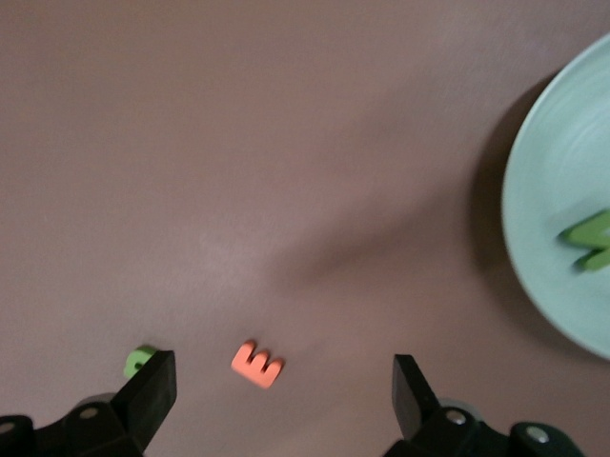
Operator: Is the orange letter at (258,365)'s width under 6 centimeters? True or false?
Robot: True.
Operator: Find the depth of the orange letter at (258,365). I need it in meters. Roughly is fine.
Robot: ~0.25 meters.
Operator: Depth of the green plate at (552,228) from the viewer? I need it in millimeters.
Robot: ~228 millimeters.
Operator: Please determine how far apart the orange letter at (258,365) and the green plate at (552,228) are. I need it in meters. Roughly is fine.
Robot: ~0.21 meters.
